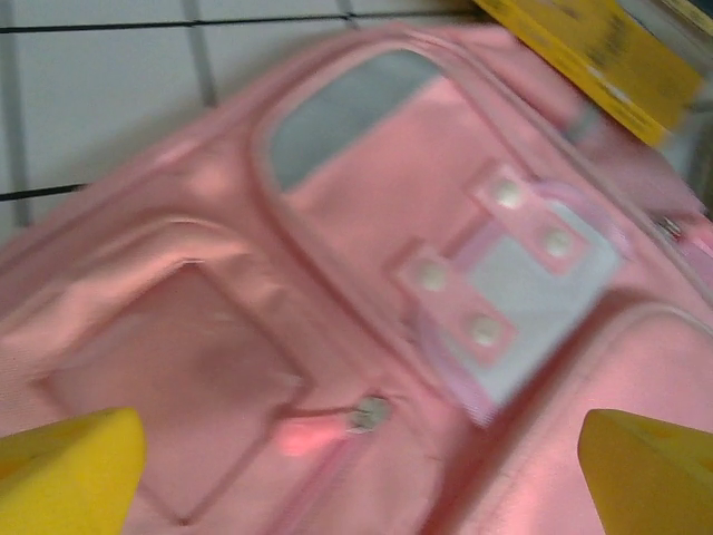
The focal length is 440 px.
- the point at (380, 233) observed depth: 20 centimetres
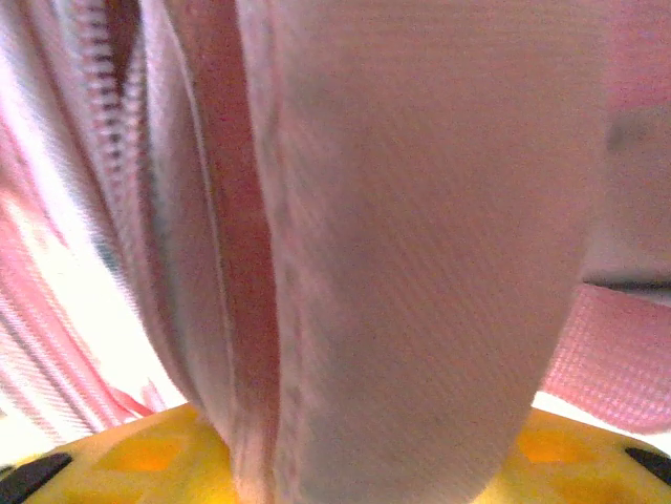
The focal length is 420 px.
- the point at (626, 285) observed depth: 8 centimetres
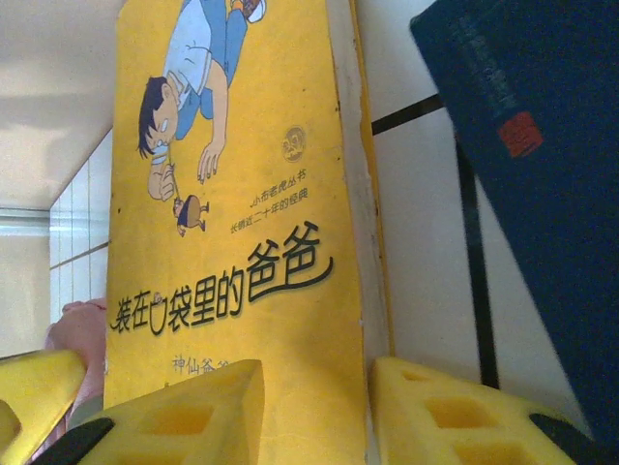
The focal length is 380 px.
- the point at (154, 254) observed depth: 16 centimetres
